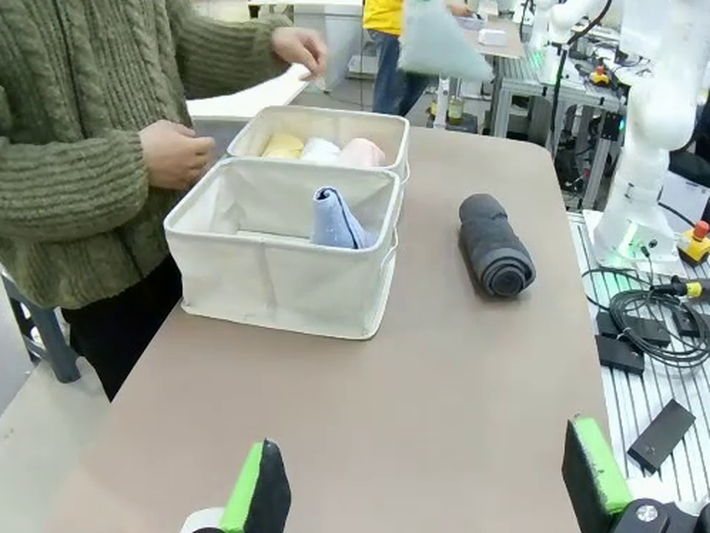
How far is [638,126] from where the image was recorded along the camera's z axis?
0.925 meters

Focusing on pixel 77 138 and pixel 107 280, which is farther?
pixel 107 280

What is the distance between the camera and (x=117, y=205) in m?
0.554

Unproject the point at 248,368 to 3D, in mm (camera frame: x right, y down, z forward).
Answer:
(-132, 125, 620)

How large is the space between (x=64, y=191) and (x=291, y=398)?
35.2cm

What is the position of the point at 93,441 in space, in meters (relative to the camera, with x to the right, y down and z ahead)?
(-0.303, 0.196, 0.519)

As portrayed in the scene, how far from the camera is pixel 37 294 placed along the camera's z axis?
0.659m

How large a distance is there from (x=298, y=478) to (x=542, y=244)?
58.3 centimetres

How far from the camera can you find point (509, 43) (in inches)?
92.85

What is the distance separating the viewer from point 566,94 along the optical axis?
2369mm

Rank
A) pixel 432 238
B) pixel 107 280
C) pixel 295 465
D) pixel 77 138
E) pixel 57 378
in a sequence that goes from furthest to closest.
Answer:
pixel 57 378, pixel 432 238, pixel 107 280, pixel 77 138, pixel 295 465

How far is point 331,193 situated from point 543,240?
45.5 cm

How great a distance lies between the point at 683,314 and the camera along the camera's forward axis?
0.911 metres

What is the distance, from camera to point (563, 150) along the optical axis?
2.992 metres

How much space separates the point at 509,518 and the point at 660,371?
52.7 cm

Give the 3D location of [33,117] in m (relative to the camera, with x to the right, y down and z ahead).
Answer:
(-0.393, -0.187, 0.531)

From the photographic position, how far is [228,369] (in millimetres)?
617

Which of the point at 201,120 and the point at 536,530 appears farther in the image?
the point at 201,120

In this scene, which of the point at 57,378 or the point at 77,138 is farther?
the point at 57,378

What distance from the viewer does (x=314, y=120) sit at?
958 millimetres

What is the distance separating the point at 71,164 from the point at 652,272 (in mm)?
1103

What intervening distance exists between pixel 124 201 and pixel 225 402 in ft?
0.862

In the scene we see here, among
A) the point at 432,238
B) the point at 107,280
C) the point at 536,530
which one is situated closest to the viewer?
the point at 536,530
